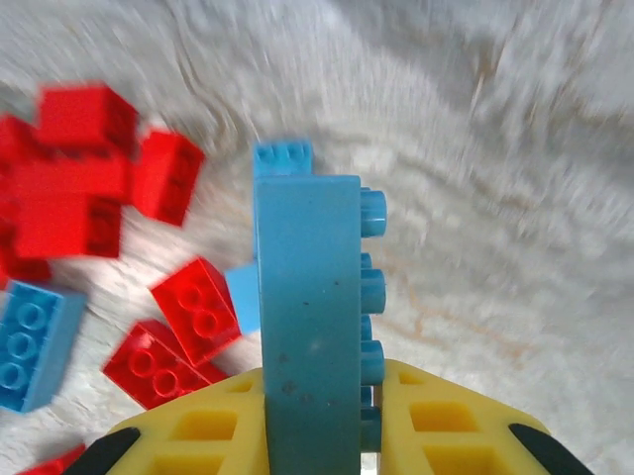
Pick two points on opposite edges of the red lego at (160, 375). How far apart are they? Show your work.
Real size ≈ 3.5 cm
Edge pixels: (139, 402), (182, 349)
Size in pixels = √((182 − 139)² + (402 − 349)²) = 68 px
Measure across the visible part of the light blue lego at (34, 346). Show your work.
Real size ≈ 6.6 cm
Edge pixels: (18, 412), (49, 286)
Size in pixels = √((49 − 18)² + (412 − 286)²) = 130 px
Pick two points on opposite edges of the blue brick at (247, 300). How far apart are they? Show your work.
Real size ≈ 3.1 cm
Edge pixels: (239, 268), (256, 330)
Size in pixels = √((256 − 239)² + (330 − 268)²) = 64 px
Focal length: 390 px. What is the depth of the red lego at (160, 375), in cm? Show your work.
Distance from the camera = focal length × real size ÷ size in pixels = 390 × 3.5 ÷ 68 = 20.1 cm
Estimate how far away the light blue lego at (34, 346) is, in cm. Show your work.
Distance from the camera = focal length × real size ÷ size in pixels = 390 × 6.6 ÷ 130 = 19.8 cm
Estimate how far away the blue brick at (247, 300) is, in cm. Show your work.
Distance from the camera = focal length × real size ÷ size in pixels = 390 × 3.1 ÷ 64 = 18.9 cm
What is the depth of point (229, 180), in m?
0.228
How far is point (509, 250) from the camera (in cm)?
20.8
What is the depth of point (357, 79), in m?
0.228
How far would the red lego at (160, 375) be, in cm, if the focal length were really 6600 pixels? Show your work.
Distance from the camera = focal length × real size ÷ size in pixels = 6600 × 3.5 ÷ 68 = 339.7 cm
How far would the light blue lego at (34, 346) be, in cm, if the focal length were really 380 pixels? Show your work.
Distance from the camera = focal length × real size ÷ size in pixels = 380 × 6.6 ÷ 130 = 19.3 cm
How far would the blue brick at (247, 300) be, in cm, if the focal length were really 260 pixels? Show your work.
Distance from the camera = focal length × real size ÷ size in pixels = 260 × 3.1 ÷ 64 = 12.6 cm
